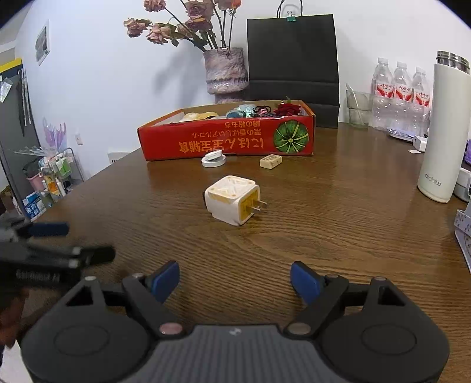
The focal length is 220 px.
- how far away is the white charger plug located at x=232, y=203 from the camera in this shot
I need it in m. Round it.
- about 0.20 meters
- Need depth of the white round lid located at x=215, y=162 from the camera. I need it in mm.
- about 344 millimeters
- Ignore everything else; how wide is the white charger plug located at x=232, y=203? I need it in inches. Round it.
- about 2 inches
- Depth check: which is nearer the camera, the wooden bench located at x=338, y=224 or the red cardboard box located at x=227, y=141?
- the wooden bench
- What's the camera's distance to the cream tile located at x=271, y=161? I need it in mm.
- about 318 millimeters
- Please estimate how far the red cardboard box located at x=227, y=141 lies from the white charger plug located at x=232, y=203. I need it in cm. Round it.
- about 19 centimeters
